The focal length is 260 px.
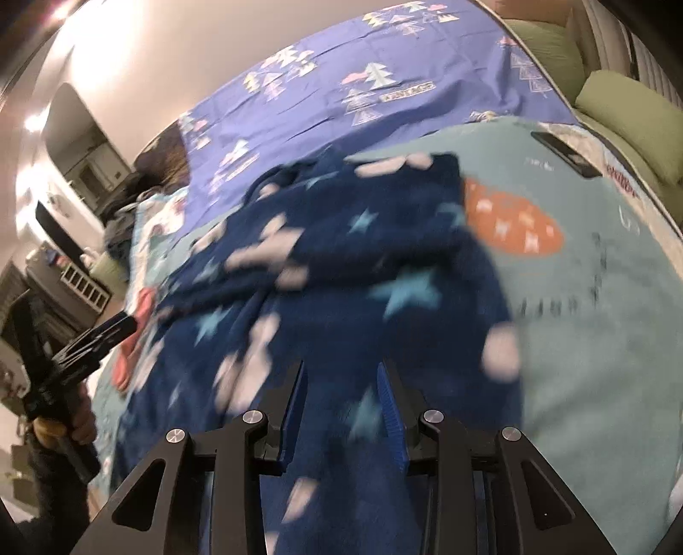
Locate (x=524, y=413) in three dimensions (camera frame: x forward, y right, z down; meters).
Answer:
(0.117, 0.106, 0.067)

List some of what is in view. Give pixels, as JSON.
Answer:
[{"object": "dark phone", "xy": [563, 154]}]

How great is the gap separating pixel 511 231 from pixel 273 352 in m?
0.230

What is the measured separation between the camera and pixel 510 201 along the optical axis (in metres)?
0.226

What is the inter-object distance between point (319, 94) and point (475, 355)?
937mm

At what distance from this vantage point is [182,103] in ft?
3.051

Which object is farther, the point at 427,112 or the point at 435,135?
the point at 427,112

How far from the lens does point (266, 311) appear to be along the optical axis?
224 millimetres

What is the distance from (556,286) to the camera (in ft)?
0.494

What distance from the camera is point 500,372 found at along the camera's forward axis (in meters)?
0.122

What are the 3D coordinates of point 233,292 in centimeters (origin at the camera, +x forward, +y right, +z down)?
(25.5, -11.5, -0.7)

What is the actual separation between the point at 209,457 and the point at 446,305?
0.148 metres

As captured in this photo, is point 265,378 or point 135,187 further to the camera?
point 135,187

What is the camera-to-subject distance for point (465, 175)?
281 millimetres

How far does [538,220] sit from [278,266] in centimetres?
25.9

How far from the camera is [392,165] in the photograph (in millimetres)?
274

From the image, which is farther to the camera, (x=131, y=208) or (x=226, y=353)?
(x=131, y=208)

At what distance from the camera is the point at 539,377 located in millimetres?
124
